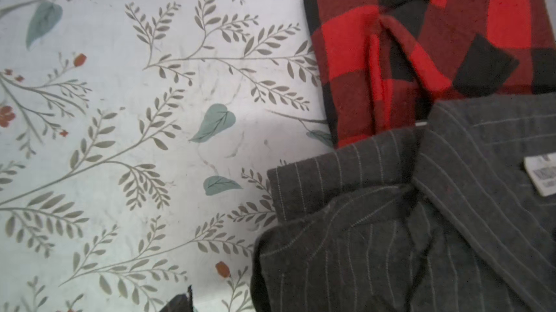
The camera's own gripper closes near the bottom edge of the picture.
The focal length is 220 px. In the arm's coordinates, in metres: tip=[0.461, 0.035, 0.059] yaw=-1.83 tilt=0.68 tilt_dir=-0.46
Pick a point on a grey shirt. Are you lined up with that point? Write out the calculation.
Grey shirt: at (421, 207)
Spot straight below the gripper: (279, 309)
Offset right in the image ~ 0.077 m
Offset up in the image ~ 0.043 m
Image right, in the arm's axes = (cos(yaw), sin(yaw)) = (cos(-1.83), sin(-1.83)) = (-0.256, -0.967)
Image up, in the arm's axes = (-sin(yaw), cos(yaw)) = (0.967, -0.256)
Move = offset right * image right + offset up * image up = 0.077 * (-0.256, -0.967) + 0.043 * (0.967, -0.256) = (0.022, -0.085) m
New position = tip + move = (0.461, 0.035) + (0.022, -0.085) = (0.483, -0.050) m
Length of the move = sqrt(0.022**2 + (-0.085)**2) = 0.088 m
Lined up (within 0.02 m)? 0.088 >= 0.02, so no
